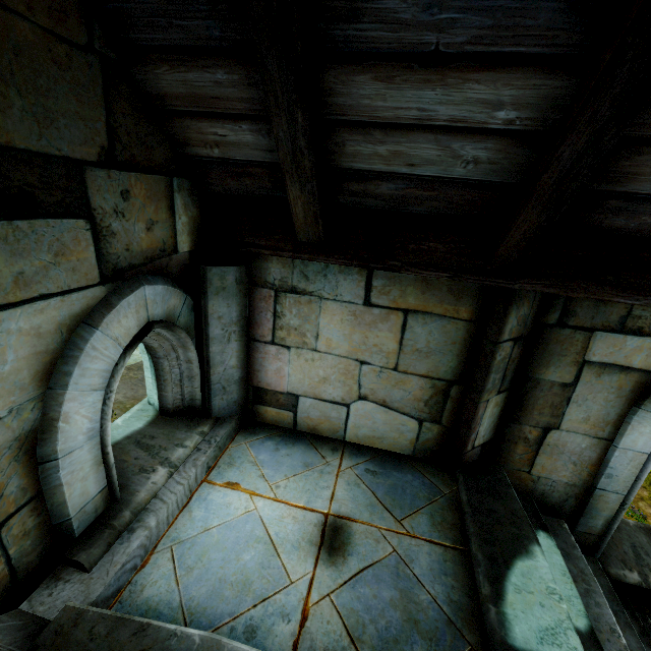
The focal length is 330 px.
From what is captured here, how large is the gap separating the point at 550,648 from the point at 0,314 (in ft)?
8.95

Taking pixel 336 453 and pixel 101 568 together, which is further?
pixel 336 453

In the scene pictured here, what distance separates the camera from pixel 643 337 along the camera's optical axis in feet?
7.34

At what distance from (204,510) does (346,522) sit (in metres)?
0.89

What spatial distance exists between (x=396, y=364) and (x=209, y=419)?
4.98ft

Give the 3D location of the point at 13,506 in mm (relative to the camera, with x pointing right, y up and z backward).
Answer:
(-1295, -750, -1353)

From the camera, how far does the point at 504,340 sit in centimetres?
218

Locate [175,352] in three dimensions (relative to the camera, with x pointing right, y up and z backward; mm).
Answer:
(-1076, -193, -2334)

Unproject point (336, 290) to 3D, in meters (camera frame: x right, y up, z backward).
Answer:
(0.08, 0.25, -2.33)

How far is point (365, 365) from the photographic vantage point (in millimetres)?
2477

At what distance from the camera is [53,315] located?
1.38 m

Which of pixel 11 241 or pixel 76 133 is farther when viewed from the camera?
pixel 76 133

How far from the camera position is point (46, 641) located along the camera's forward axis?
1.22 meters

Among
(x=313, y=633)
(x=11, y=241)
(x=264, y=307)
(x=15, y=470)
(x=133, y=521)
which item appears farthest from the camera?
(x=264, y=307)

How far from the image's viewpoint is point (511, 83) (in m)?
1.24

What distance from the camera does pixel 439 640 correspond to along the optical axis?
1534mm

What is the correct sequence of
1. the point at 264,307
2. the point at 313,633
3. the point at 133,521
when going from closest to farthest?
the point at 313,633 → the point at 133,521 → the point at 264,307

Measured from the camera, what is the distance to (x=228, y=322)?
2.38 m

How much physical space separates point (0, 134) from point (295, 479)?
231cm

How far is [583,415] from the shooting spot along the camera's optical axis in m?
2.50

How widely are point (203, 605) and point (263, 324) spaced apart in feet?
5.50

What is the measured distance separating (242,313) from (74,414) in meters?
1.17

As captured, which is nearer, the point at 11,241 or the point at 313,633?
the point at 11,241
